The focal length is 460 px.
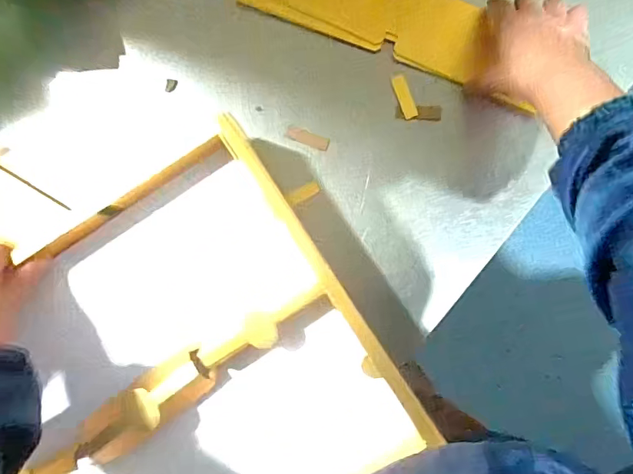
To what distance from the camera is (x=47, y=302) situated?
47.5 centimetres

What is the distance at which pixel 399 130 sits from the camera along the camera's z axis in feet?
1.798

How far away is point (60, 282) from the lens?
1.585ft

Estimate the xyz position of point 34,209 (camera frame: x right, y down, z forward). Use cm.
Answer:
(-36.1, -3.5, 59.6)

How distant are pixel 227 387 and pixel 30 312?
21.0 centimetres

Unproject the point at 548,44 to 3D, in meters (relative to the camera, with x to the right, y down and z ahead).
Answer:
(0.208, -0.174, 0.418)

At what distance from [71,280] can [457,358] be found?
0.430m

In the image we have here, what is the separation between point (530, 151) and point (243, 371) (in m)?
0.400

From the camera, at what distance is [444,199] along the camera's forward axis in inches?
21.15

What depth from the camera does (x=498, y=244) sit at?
1.742ft

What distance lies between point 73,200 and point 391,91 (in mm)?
426

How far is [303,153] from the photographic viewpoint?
21.22 inches

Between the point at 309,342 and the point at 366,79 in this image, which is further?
the point at 366,79

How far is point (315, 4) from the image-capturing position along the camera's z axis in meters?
0.560

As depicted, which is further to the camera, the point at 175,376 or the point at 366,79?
the point at 366,79

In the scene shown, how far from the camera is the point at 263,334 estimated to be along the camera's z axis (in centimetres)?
44.7

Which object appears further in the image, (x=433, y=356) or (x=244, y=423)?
(x=433, y=356)

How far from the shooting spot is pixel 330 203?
1.784 feet

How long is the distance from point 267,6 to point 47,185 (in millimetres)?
355

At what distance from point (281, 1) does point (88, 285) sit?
399 mm

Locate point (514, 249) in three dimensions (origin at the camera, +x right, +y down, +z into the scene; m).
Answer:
(0.221, 0.014, 0.519)
